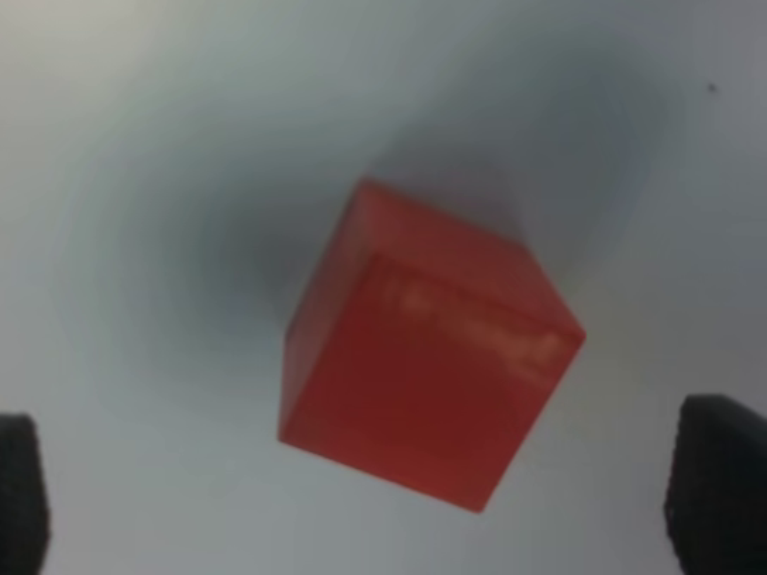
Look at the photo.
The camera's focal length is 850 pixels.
### Distance and direction, both horizontal and vertical, from the gripper's aim to the red block at pixel [429, 350]?
right: 14 millimetres, up: 5 millimetres

### Depth to the red block at pixel [429, 350], please.
roughly 139 millimetres

